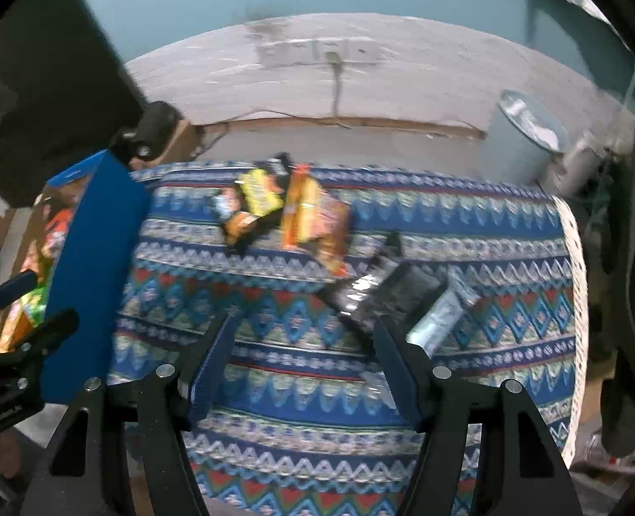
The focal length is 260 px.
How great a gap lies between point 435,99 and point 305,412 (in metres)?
0.884

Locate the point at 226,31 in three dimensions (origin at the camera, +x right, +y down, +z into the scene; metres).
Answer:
(-0.248, -0.648, 0.517)

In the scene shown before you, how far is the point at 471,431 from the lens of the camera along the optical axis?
0.201m

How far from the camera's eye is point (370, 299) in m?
0.235

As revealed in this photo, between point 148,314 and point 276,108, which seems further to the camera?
point 276,108

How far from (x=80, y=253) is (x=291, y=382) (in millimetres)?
271

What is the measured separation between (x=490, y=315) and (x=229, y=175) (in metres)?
0.356

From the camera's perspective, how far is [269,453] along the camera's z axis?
204mm

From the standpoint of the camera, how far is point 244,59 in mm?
616

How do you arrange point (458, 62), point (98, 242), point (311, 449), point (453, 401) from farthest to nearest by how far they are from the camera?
point (458, 62) → point (98, 242) → point (311, 449) → point (453, 401)

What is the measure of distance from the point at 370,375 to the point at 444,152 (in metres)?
0.799

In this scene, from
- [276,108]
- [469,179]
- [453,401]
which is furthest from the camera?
[276,108]

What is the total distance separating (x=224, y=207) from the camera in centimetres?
28.1

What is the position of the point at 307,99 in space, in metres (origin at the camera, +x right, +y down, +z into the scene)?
(-0.027, -0.521, 0.763)

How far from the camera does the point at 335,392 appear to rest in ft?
0.777

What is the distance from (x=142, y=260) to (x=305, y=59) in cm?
69.9

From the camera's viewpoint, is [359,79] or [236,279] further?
[359,79]

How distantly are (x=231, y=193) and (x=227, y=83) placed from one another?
692 mm

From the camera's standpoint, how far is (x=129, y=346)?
0.242m

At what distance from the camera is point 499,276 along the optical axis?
25.4 cm

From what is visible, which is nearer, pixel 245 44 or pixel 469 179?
pixel 469 179

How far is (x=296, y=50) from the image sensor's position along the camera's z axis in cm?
58.8

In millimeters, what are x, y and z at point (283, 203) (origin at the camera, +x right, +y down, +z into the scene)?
(-34, -55, 264)
